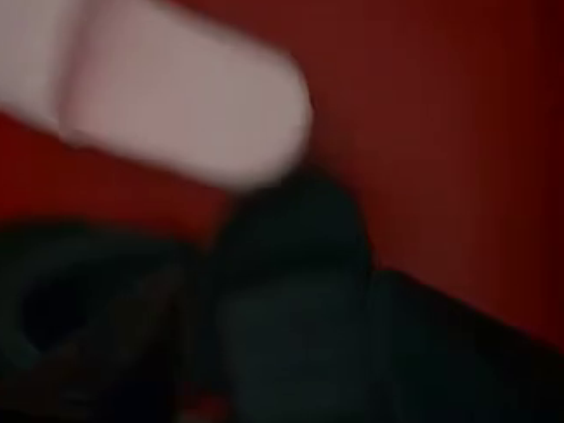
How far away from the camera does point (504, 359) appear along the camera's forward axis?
0.230 feet

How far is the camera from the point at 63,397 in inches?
2.26

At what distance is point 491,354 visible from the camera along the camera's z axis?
72mm

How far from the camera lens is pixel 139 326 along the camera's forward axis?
76mm

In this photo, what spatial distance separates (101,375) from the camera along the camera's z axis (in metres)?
0.063

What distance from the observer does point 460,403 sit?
0.076m

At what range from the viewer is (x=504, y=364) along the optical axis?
6.9 cm

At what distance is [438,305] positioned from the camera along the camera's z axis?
88 mm
